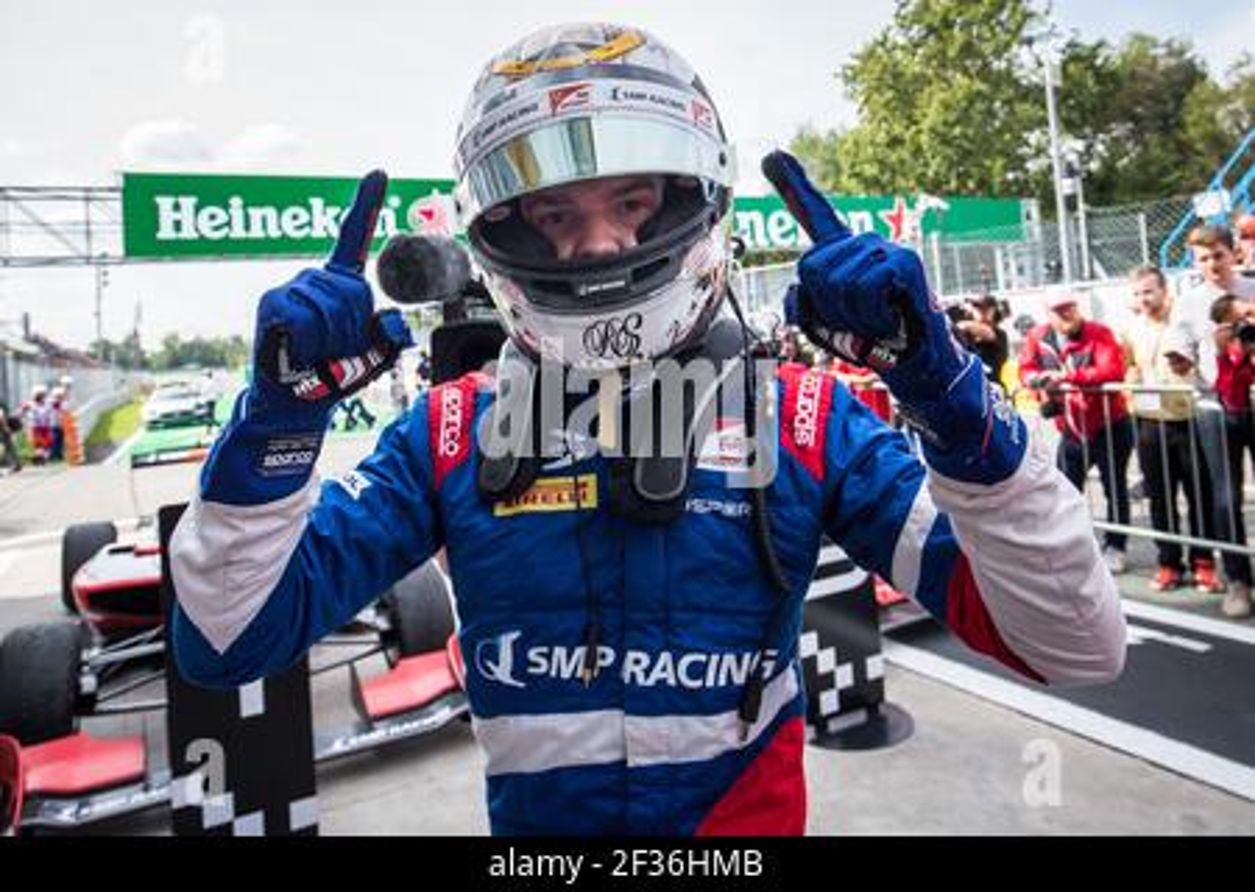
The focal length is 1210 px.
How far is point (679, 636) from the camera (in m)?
1.07
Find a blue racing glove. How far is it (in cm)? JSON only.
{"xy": [305, 366], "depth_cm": 102.8}
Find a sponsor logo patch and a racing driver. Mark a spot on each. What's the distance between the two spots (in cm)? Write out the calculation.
Sponsor logo patch: pixel (626, 664), depth ≈ 107.6 cm
Racing driver: pixel (631, 536), depth ≈ 108.4 cm
Difference in the image plane ≈ 11.3 cm
Depth difference = 108.4 − 107.6 = 0.8 cm
Total distance = √(difference in the image plane² + depth difference²) = √(11.3² + 0.8²) = 11.3 cm
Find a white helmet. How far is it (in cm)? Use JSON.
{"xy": [589, 140], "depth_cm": 110.1}
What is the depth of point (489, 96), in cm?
115.6
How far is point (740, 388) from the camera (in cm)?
114.6
